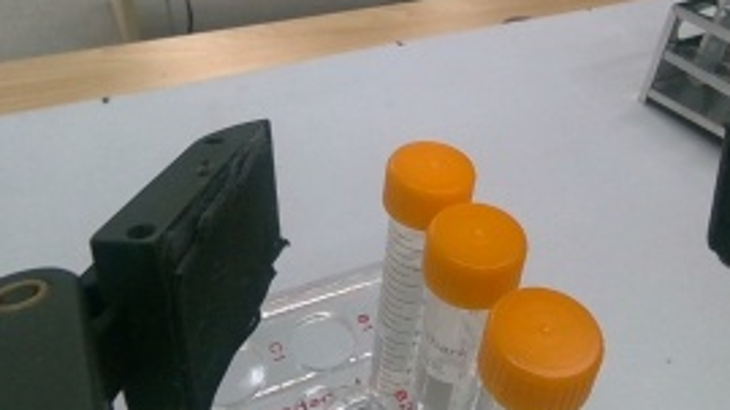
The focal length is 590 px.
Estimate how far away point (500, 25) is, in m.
0.487
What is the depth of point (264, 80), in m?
0.381
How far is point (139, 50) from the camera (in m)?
0.430
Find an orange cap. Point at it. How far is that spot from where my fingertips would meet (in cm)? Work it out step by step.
Where the fingertips would meet: pixel (486, 157), depth ≈ 11.2 cm
Orange cap: pixel (541, 357), depth ≈ 9.7 cm
Ahead = object depth - fingertip depth = 9.7 - 11.2 = -1.5 cm
Right of the fingertips ≈ 0.8 cm
Down from the fingertips ≈ 3.3 cm
Distance = √(ahead² + right² + down²) = √((-1.5)² + 0.8² + 3.3²) = 3.7 cm
